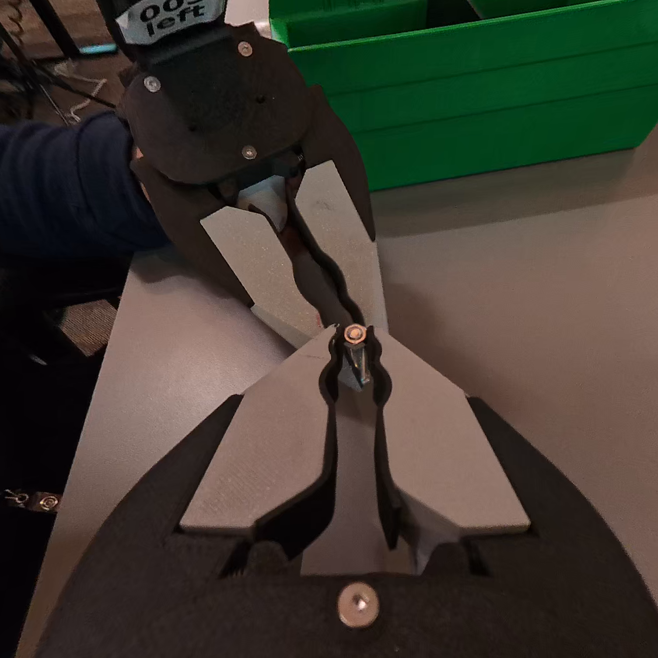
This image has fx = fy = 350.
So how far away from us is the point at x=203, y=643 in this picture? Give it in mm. ~43 mm
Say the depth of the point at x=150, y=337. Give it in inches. ~9.7 in
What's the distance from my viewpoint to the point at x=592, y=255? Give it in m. ~0.232 m
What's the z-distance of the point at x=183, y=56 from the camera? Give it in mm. ~157 mm
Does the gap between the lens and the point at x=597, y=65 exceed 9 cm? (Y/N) Y
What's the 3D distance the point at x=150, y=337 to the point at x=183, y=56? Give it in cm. ~15.7 cm
